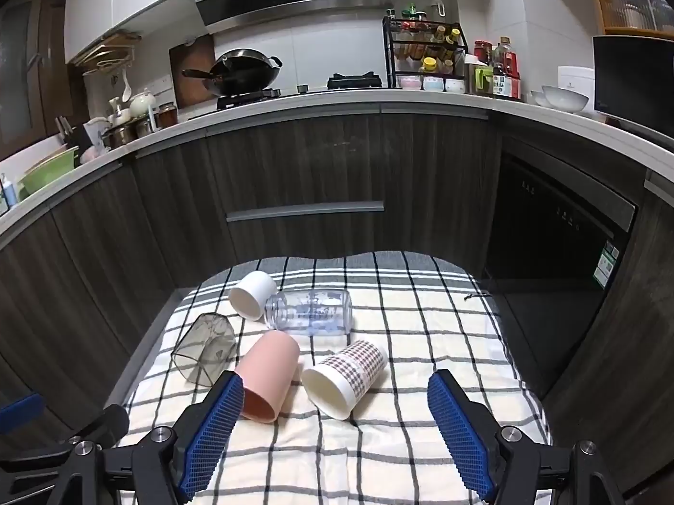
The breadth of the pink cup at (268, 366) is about 67 millimeters.
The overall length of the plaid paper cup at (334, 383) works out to 103 millimeters.
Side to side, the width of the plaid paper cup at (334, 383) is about 61 millimeters.
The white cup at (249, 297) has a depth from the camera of 462 millimeters.
